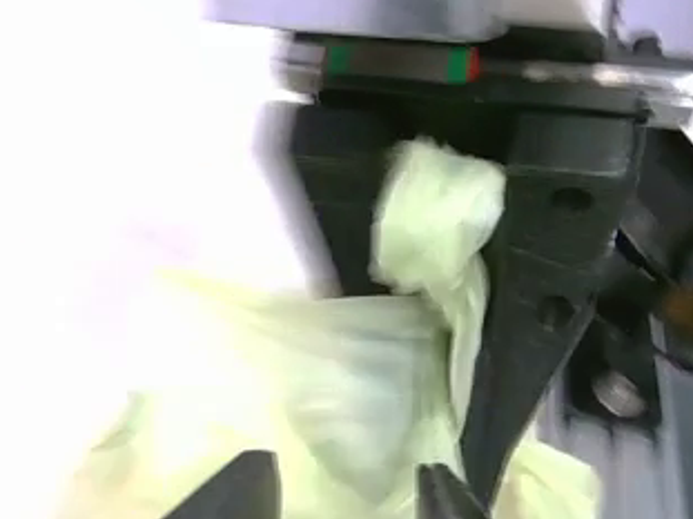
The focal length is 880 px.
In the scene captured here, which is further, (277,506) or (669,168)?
(669,168)

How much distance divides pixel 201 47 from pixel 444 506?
57.9 centimetres

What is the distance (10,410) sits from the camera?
1.441 feet

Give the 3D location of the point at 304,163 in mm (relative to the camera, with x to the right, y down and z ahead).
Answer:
(-8, -17, 169)

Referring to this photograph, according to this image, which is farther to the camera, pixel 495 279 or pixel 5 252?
pixel 5 252

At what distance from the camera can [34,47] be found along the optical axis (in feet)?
1.991

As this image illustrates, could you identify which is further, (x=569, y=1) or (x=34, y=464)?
(x=34, y=464)

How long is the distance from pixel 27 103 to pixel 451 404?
455mm

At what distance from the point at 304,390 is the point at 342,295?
29 millimetres

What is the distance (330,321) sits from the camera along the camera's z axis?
0.182m

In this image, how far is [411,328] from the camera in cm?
19.0

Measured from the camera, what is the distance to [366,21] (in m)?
0.118

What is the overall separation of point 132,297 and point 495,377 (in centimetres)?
34.4

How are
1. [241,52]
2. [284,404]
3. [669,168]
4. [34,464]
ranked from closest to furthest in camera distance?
[284,404] < [34,464] < [669,168] < [241,52]

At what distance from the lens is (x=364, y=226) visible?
17.8cm

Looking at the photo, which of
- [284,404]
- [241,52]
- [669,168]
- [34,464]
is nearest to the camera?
[284,404]

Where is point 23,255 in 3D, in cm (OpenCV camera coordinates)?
(-18.1, -0.1, 50.0)

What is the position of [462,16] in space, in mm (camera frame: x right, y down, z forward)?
(15, -30, 115)

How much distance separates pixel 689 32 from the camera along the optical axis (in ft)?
2.546

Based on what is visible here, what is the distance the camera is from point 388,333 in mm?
187

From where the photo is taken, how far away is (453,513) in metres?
0.110

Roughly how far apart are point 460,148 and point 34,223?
1.311 ft

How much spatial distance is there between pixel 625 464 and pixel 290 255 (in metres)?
0.241
